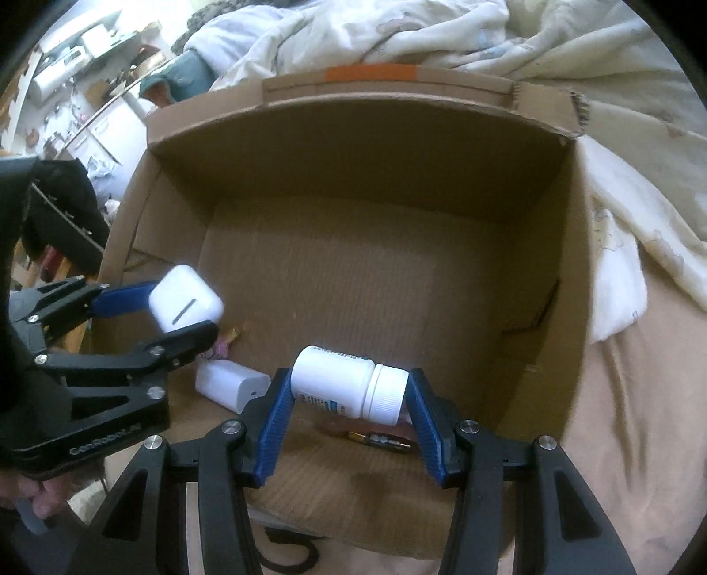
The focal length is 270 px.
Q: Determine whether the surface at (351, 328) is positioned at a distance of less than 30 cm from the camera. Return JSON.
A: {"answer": true}
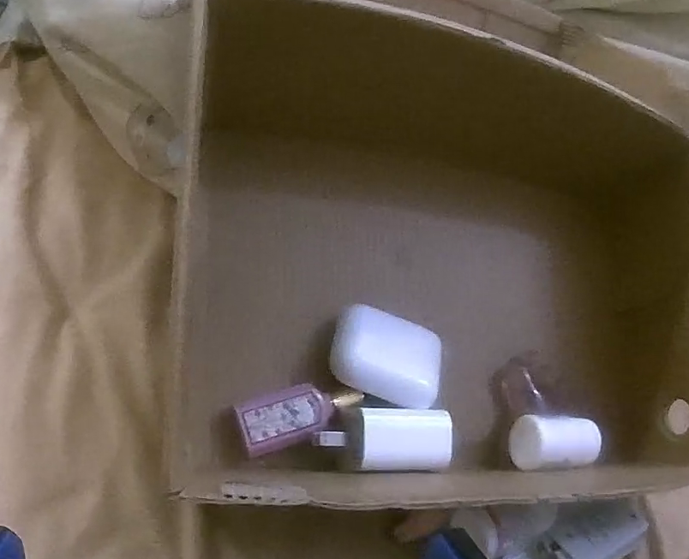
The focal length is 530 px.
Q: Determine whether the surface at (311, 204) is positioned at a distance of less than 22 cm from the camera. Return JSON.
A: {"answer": false}
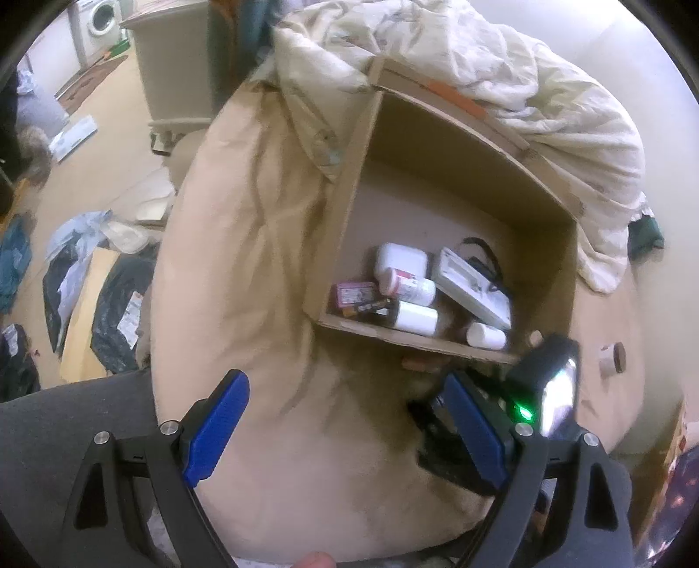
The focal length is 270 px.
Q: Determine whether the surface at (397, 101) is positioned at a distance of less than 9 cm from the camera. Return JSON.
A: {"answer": false}
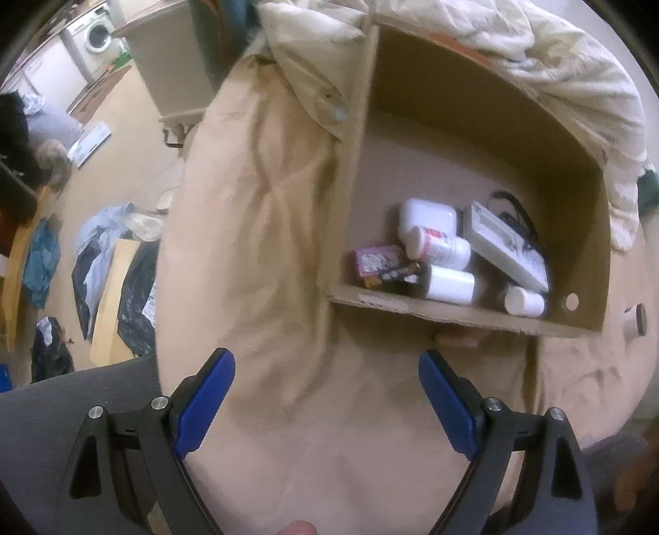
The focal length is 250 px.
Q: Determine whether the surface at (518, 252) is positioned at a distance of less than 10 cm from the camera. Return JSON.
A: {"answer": false}
